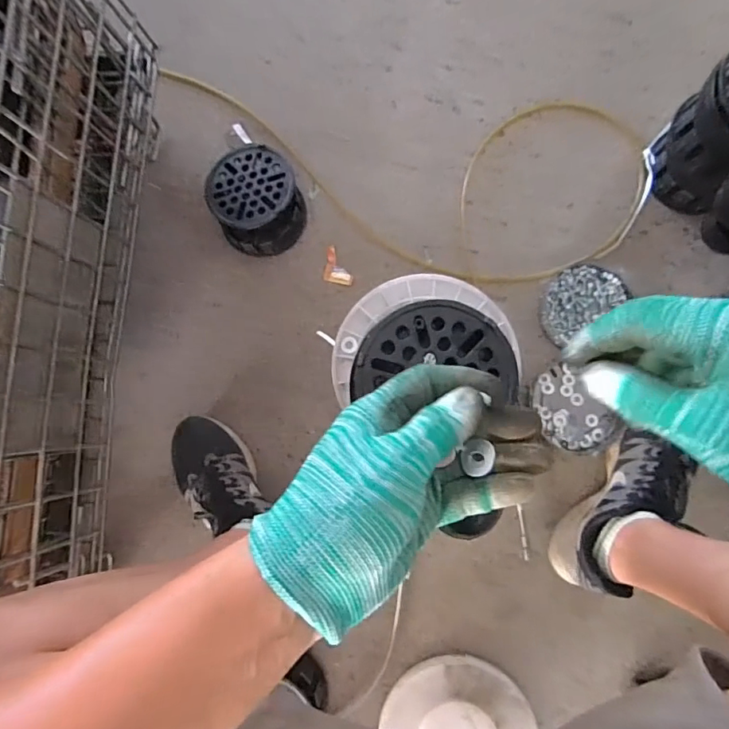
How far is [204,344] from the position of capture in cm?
72.2

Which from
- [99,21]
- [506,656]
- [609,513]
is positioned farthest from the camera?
[506,656]

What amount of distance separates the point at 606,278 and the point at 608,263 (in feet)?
0.074

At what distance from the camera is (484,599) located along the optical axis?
672 millimetres

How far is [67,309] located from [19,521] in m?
0.217

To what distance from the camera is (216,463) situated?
0.642 m

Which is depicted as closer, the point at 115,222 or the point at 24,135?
the point at 24,135

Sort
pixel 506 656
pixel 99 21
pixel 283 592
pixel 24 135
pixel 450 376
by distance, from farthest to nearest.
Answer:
1. pixel 506 656
2. pixel 99 21
3. pixel 24 135
4. pixel 450 376
5. pixel 283 592

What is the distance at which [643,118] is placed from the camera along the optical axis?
720mm

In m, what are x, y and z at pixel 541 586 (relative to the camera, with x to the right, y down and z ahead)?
(0.249, 0.311, 0.667)

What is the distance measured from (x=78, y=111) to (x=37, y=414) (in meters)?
0.327

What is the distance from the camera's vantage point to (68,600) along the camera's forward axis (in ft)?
1.157

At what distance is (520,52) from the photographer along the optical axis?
2.411ft

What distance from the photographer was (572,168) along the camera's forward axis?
723 millimetres

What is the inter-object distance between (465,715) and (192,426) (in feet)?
1.738

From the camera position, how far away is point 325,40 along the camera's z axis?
2.458 feet

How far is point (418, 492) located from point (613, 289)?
0.602 metres

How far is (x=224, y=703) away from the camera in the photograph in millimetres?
198

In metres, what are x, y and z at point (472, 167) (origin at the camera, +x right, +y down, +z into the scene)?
(0.163, -0.298, 0.719)

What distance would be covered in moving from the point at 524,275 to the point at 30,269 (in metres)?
0.613

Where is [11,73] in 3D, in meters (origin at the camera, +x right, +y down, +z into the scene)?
(-0.319, -0.263, 0.429)

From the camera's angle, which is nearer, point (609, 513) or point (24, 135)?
point (24, 135)
